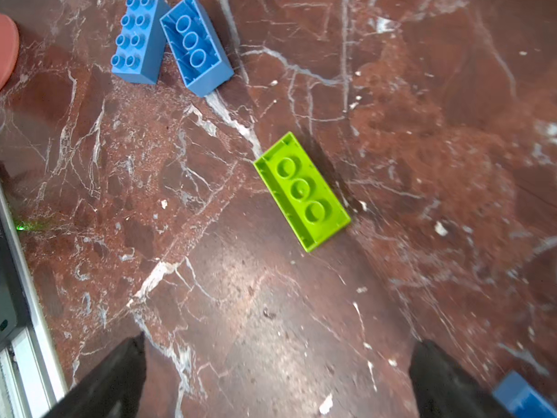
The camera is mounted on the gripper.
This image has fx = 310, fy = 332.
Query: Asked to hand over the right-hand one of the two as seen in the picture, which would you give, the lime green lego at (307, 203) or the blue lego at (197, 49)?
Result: The lime green lego.
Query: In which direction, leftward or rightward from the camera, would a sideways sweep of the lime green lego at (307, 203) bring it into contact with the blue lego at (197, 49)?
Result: Leftward.
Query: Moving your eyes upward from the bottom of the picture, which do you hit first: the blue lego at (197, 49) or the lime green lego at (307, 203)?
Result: The lime green lego.
